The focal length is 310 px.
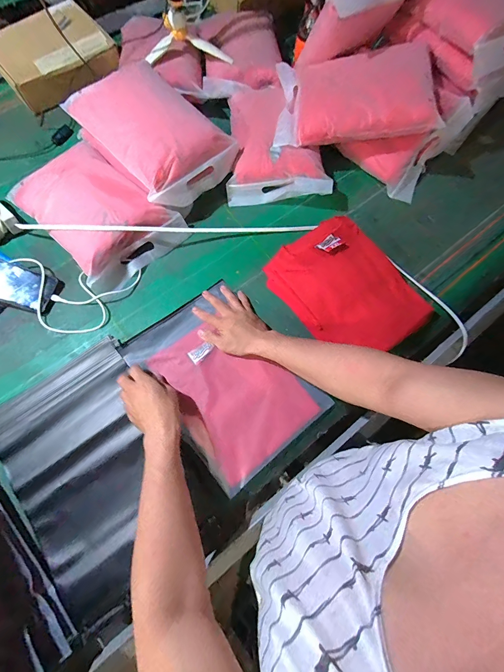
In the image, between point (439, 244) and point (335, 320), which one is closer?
point (335, 320)

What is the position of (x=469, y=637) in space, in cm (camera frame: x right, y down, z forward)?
(11.9, 16.5, 16.9)

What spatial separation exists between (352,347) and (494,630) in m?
0.340

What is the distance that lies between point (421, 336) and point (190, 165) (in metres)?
0.592

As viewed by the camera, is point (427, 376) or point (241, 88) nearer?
point (427, 376)

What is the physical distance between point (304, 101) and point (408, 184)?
1.009 ft

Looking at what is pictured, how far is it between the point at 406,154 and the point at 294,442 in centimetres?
67.8

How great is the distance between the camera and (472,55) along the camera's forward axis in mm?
639

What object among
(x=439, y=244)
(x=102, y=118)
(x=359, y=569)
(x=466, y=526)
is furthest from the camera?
(x=439, y=244)

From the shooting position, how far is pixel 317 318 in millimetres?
592

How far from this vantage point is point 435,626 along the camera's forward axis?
7.19 inches

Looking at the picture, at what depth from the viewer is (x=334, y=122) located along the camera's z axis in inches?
25.95

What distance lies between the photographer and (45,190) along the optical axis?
0.627 meters

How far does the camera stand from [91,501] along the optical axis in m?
0.526

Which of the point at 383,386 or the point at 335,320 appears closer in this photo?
the point at 383,386

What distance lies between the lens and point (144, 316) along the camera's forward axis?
639 mm

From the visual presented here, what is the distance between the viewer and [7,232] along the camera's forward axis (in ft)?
2.119

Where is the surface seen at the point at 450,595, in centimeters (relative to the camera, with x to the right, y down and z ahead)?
(12.4, 16.2, 19.3)

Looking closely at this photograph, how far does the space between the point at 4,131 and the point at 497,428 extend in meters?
1.098

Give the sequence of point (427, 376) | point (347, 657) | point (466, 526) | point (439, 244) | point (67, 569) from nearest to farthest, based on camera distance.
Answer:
1. point (347, 657)
2. point (466, 526)
3. point (427, 376)
4. point (67, 569)
5. point (439, 244)

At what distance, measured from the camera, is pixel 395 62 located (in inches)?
25.73

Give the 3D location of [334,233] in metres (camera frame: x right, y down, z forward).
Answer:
(0.173, -0.213, 0.643)

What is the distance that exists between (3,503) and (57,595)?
0.168m
